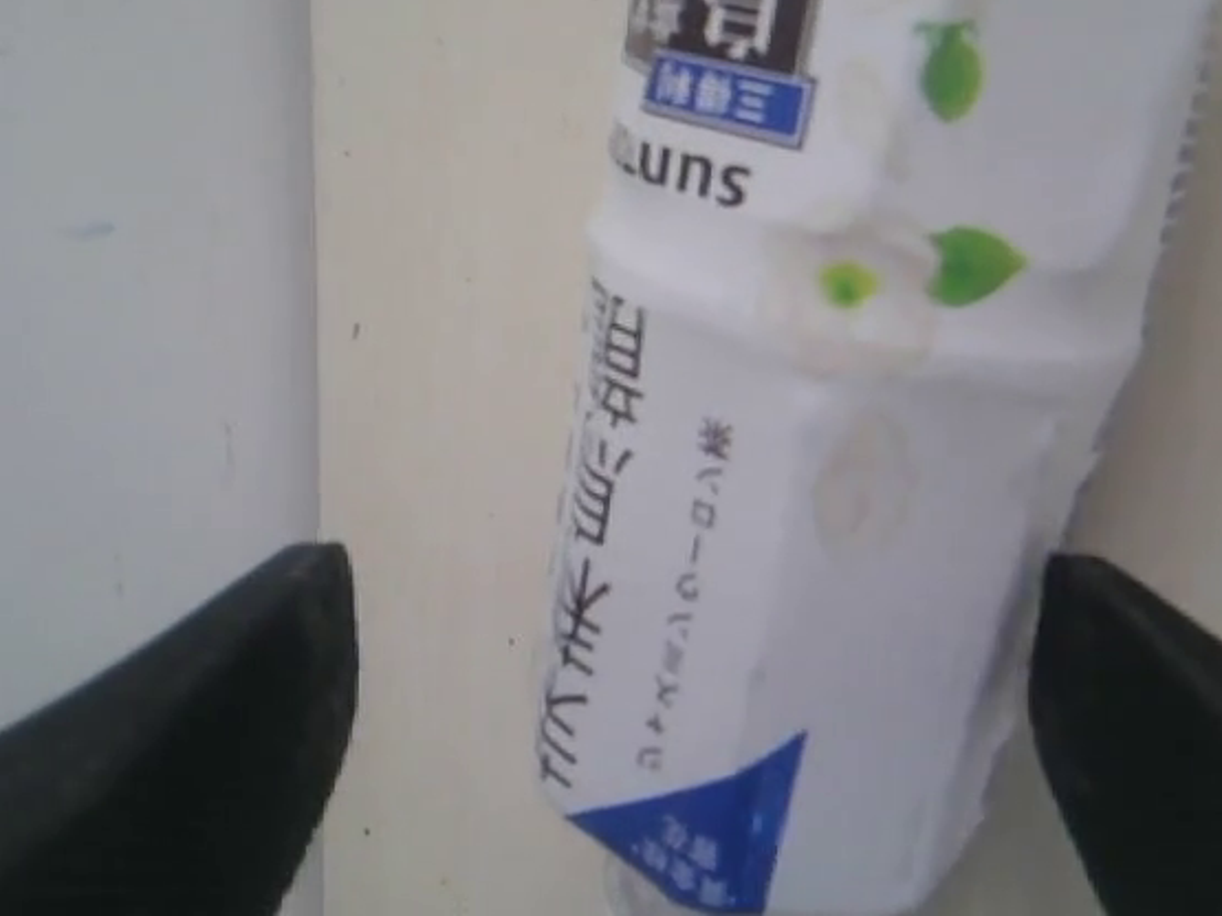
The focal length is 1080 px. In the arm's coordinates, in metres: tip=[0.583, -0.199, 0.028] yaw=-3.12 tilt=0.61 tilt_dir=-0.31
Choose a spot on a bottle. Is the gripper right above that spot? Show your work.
Bottle: pixel (855, 432)
Where the gripper would land: (711, 627)
Error right in the picture: about 0.020 m
Error up in the picture: about 0.027 m
Picture right, in the arm's axes = (cos(yaw), sin(yaw)) = (cos(-3.12), sin(-3.12)) = (-1.000, -0.022)
Picture up, in the arm's axes = (-sin(yaw), cos(yaw)) = (0.022, -1.000)
Move = error right * picture right + error up * picture up = 0.020 * (-1.000, -0.022) + 0.027 * (0.022, -1.000) = (-0.019, -0.027) m
New position = tip + move = (0.583, -0.199) + (-0.019, -0.027) = (0.564, -0.226) m
Length of the move = sqrt((-0.019)^2 + (-0.027)^2) = 0.033 m
Lined up (within 0.02 m)? 0.033 >= 0.02, so no
